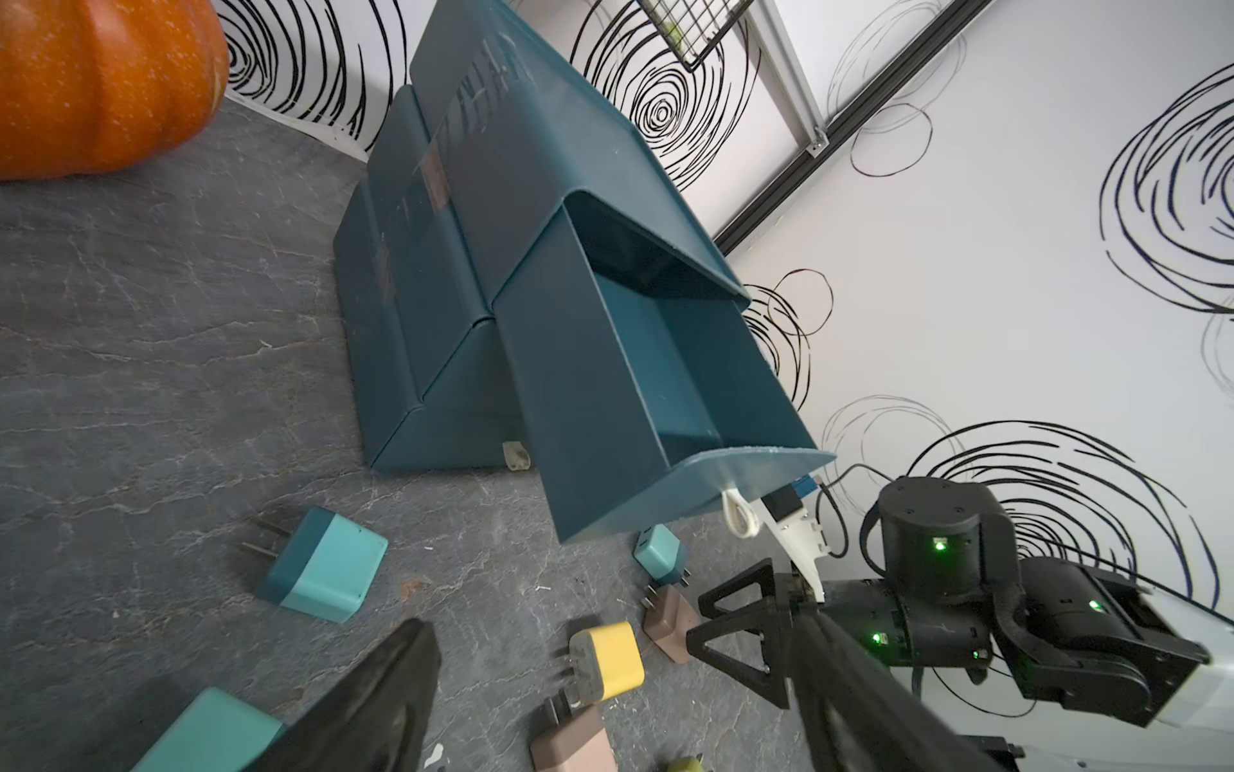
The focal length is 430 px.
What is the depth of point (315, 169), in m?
0.41
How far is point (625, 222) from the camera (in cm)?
20.3
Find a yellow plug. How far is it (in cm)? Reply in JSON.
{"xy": [606, 661], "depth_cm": 29.9}
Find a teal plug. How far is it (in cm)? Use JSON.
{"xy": [323, 572], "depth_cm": 21.4}
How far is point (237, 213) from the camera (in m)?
0.33
